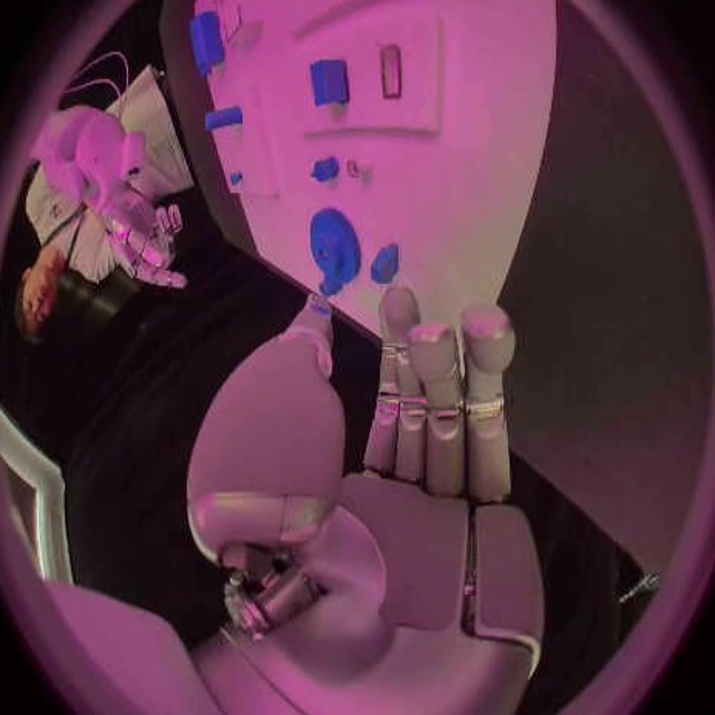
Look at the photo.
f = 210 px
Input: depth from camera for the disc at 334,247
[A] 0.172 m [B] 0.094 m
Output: [A]
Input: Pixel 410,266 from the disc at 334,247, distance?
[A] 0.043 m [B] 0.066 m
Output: [B]
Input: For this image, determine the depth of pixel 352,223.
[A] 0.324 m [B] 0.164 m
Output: [B]
